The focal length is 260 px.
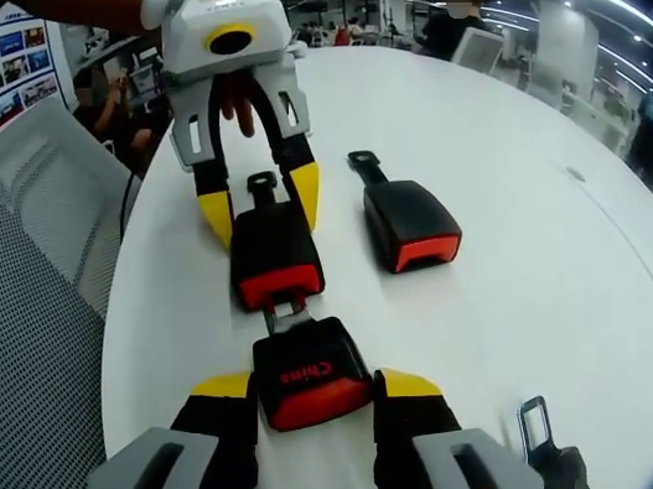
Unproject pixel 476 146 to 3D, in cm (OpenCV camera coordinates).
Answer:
(20.6, -13.5, 29.9)

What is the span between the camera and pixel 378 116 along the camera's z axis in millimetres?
362

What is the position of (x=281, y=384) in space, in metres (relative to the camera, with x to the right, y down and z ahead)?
(-0.018, 0.059, 0.099)

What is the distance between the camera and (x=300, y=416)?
93 mm

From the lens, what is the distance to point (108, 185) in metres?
0.23

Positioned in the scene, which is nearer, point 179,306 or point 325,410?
point 325,410

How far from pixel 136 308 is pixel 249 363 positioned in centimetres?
10.1

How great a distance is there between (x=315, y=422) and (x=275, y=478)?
3.8 cm

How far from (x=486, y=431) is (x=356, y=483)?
0.235 ft

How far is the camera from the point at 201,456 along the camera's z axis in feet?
0.14

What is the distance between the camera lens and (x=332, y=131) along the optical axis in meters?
0.32

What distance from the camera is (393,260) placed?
158 mm

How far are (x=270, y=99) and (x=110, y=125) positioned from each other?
200.7 cm

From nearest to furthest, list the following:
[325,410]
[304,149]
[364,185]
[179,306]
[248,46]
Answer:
[325,410], [248,46], [179,306], [304,149], [364,185]

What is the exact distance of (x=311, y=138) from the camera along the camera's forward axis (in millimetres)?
314

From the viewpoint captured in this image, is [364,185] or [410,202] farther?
[364,185]

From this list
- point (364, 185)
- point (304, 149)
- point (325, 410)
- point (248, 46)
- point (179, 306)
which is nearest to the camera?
point (325, 410)

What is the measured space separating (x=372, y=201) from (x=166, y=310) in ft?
0.53

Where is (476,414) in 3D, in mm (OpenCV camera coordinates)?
(81, 86, 99)

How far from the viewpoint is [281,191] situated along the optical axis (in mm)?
232

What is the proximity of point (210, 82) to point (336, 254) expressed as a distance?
15.1 centimetres

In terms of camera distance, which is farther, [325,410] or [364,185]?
[364,185]

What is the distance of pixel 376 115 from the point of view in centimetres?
36.8
